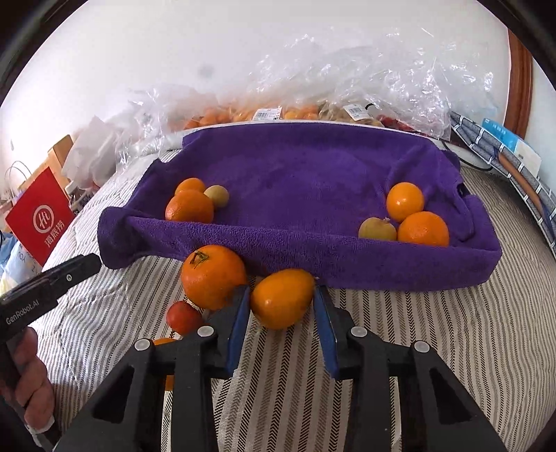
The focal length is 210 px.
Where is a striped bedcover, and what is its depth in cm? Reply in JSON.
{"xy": [275, 391], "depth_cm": 9.6}
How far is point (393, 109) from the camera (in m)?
0.255
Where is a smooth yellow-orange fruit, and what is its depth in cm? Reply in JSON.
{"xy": [280, 300], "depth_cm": 10.5}
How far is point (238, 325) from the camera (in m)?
0.086
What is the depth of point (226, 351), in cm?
6.9
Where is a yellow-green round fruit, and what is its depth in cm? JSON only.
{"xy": [373, 228], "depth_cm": 13.6}
